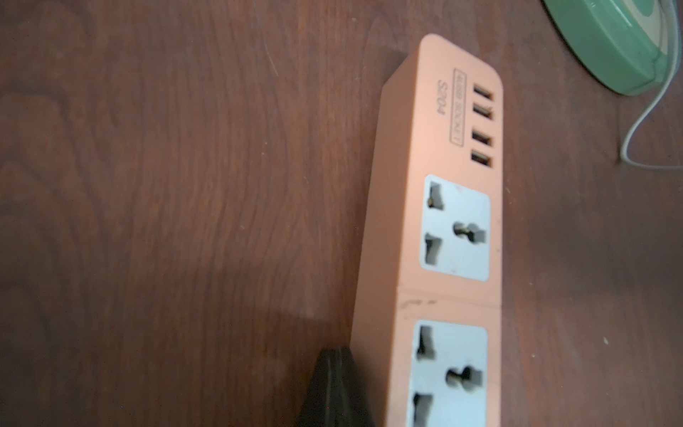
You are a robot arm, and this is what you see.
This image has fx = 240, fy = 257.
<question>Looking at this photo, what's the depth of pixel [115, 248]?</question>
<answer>7.7 cm</answer>
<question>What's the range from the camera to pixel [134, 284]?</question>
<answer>7.8 cm</answer>
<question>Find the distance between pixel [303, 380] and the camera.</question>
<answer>9.2 cm</answer>
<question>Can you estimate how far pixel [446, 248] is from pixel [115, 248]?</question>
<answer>11.2 cm</answer>
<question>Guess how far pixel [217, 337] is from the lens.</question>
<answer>8.4 cm</answer>
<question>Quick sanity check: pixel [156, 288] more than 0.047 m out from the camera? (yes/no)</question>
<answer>yes</answer>
